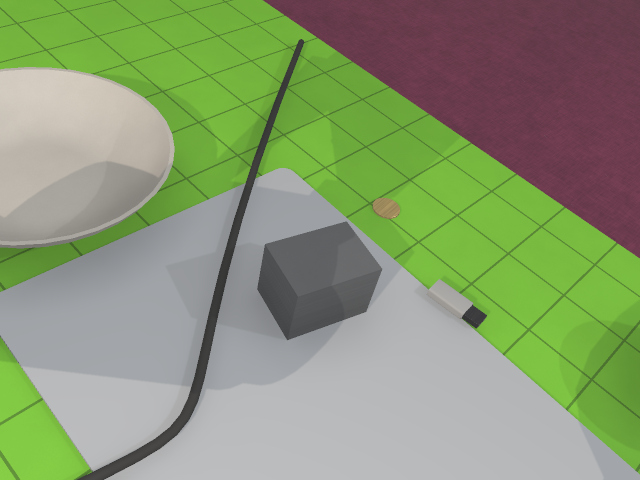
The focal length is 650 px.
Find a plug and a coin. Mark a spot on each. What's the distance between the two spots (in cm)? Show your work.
Plug: pixel (456, 303), depth: about 43.7 cm
Coin: pixel (386, 208), depth: about 50.2 cm
Difference in the image plane: about 7.8 cm
Depth difference = 50.2 - 43.7 = 6.5 cm
Total distance = sqrt(difference in the image plane^2 + depth difference^2) = sqrt(7.8^2 + 6.5^2) = 10.2 cm
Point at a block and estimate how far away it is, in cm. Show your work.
Location: (317, 279)
Opposite edges: (262, 297), (373, 257)
Size in pixels = sqrt((373 - 262)^2 + (297 - 257)^2) = 118 px
Real size: about 7.5 cm
Distance = focal length * real size / size in pixels = 650 * 7.5 / 118 = 41.3 cm
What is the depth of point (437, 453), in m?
0.37
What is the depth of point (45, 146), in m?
0.48
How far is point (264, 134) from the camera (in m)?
0.53
